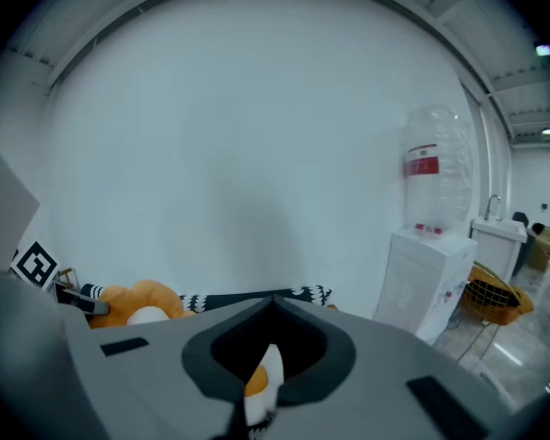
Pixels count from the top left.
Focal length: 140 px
* **depth reading for the surface at x=285, y=246:** 495 millimetres
* **depth reading for the surface at x=259, y=153:** 437 millimetres
* **depth reading for the surface at x=274, y=249:** 494 millimetres
* **depth reading for the surface at x=231, y=178:** 446 millimetres
* **depth reading for the surface at x=402, y=224:** 509 millimetres
* **depth reading for the surface at x=190, y=116:** 398 millimetres
